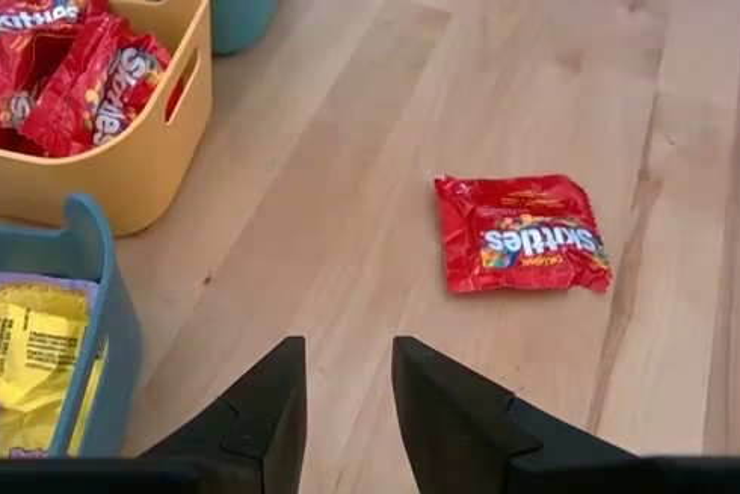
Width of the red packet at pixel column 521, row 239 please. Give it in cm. Just about 8 cm.
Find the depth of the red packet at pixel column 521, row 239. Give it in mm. Around 238 mm.
